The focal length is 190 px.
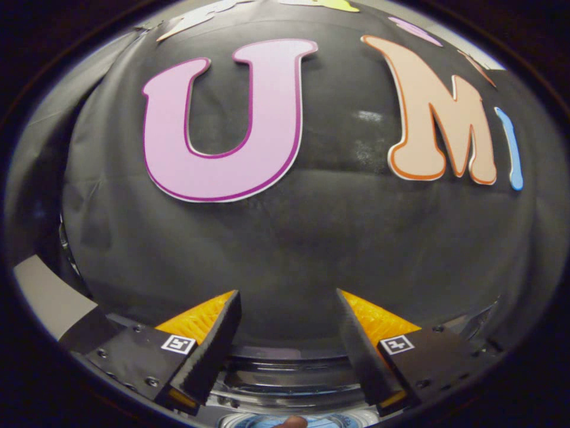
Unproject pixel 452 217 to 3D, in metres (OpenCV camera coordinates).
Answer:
(0.293, 0.004, 0.248)

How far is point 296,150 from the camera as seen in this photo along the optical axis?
0.808 feet

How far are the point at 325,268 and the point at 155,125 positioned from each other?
0.403 meters

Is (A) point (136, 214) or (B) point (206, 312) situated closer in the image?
(B) point (206, 312)

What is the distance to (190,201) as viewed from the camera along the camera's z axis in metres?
0.285

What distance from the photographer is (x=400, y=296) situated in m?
0.300

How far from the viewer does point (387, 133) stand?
8.83 inches

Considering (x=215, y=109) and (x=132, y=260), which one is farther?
(x=132, y=260)

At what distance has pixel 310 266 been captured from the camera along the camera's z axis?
29.4cm

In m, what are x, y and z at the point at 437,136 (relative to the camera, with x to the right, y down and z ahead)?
(0.229, -0.140, 0.204)

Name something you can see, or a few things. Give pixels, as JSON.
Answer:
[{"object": "washing machine", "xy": [289, 380]}]

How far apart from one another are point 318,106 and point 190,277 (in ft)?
1.283

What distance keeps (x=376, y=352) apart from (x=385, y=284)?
0.278 meters

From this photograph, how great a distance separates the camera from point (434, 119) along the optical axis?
0.634 ft

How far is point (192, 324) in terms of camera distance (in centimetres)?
8.8

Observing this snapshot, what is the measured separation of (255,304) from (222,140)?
1.055 feet

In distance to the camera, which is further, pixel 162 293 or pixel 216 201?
pixel 162 293

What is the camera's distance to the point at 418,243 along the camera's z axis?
0.877 ft
